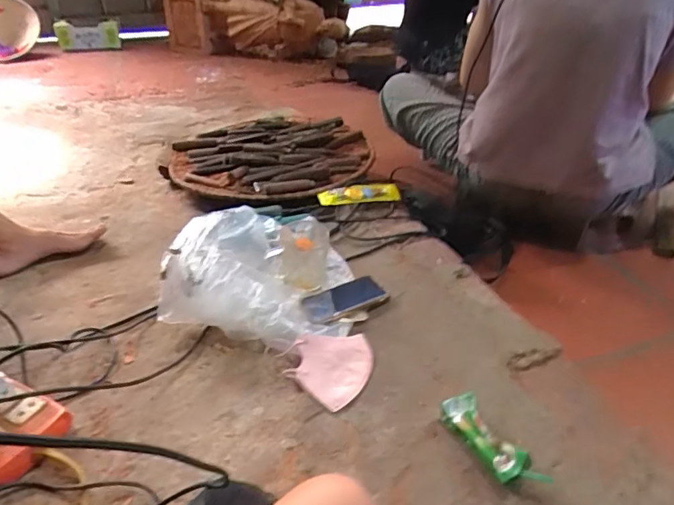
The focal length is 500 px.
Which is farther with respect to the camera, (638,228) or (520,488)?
(638,228)

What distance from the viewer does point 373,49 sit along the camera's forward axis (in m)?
2.255

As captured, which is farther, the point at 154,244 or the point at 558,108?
the point at 154,244

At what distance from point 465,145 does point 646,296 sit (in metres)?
0.452

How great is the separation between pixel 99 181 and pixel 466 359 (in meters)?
1.023

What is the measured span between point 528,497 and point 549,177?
24.37 inches

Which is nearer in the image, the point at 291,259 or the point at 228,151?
the point at 291,259

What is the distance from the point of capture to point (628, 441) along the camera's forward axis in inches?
23.66

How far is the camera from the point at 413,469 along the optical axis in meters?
0.603

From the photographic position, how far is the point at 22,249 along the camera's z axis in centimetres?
91.0

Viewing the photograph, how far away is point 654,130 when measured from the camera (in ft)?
3.037

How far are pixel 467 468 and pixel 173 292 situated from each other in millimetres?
491

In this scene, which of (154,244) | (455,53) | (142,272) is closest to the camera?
(142,272)

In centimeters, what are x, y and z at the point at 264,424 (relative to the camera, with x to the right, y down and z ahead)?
(-9.6, 22.8, 65.9)

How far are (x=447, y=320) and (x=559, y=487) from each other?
27.5 cm

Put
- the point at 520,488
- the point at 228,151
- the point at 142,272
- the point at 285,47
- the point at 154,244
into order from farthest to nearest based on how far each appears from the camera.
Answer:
1. the point at 285,47
2. the point at 228,151
3. the point at 154,244
4. the point at 142,272
5. the point at 520,488

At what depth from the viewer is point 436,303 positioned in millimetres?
797

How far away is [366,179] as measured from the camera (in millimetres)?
1117

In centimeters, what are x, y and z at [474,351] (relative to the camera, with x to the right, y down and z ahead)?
(19.9, 14.3, 72.0)

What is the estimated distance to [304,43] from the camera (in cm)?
214.1

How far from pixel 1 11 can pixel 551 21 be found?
2.156 metres

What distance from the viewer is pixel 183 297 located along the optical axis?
2.534ft

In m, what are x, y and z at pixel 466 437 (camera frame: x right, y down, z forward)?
(0.156, 0.223, 0.597)
